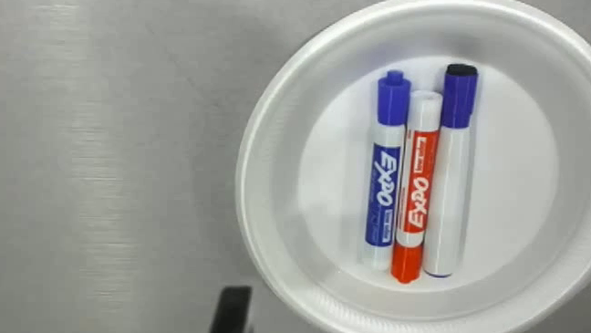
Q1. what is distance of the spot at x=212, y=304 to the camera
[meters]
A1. It's about 0.447 meters away.

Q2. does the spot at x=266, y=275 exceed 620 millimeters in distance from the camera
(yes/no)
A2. no

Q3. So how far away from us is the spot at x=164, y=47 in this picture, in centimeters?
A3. The depth is 37.9 centimeters.

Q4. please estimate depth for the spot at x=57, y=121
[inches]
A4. Looks like 15.6 inches.

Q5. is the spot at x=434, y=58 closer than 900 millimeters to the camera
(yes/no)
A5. yes

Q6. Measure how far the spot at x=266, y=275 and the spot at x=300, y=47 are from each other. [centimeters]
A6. About 13.5 centimeters apart.

